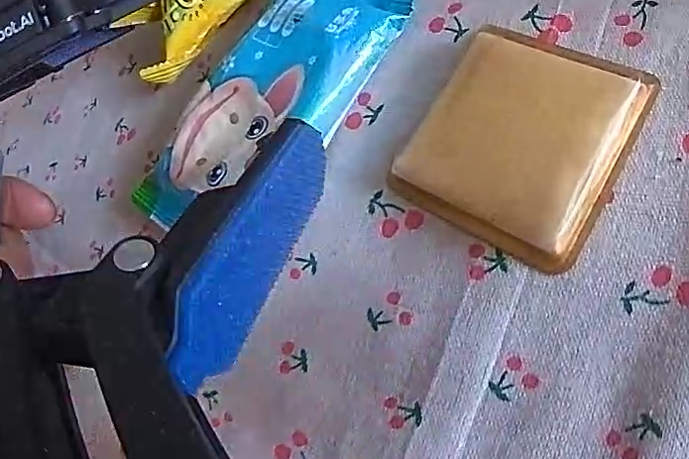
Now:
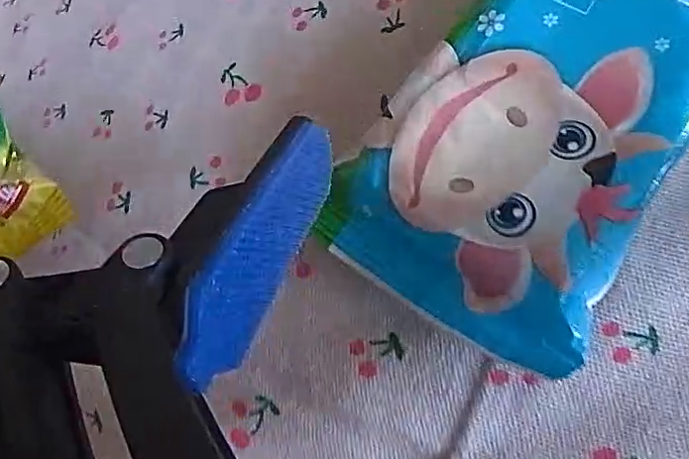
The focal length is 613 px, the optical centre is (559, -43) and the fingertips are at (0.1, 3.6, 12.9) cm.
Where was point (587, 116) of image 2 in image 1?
[266, 111]
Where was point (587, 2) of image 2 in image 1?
[278, 40]
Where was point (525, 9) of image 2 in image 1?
[247, 51]
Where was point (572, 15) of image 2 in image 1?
[270, 50]
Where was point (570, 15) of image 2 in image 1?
[269, 50]
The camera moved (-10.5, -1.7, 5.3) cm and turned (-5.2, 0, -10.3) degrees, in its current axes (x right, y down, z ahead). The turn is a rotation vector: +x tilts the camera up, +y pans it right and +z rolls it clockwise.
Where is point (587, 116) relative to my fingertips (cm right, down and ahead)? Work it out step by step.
In image 1: (266, 111)
Lens distortion: too large to triangulate
Depth ≈ 12.5 cm
Right of the camera = (x - centre x) × depth / focal length = (587 - 559) × 12.5 / 613 = 0.6 cm
Down from the camera = (y - centre y) × depth / focal length = (116 - (-43)) × 12.5 / 613 = 3.2 cm
From the fingertips = (right, down, depth) - fingertips = (0.6, 3.2, 12.5) - (0.1, 3.6, 12.9) = (0.5, -0.4, -0.4) cm
Would the fingertips close on that exact spot? yes
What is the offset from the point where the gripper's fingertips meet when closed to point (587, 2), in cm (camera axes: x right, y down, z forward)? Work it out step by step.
In image 1: (278, 40)
Lens distortion: too large to triangulate
Depth ≈ 14.2 cm
Right of the camera = (x - centre x) × depth / focal length = (587 - 559) × 14.2 / 613 = 0.6 cm
Down from the camera = (y - centre y) × depth / focal length = (2 - (-43)) × 14.2 / 613 = 1.0 cm
From the fingertips = (right, down, depth) - fingertips = (0.6, 1.0, 14.2) - (0.1, 3.6, 12.9) = (0.5, -2.6, 1.3) cm
Would the fingertips close on that exact spot? no
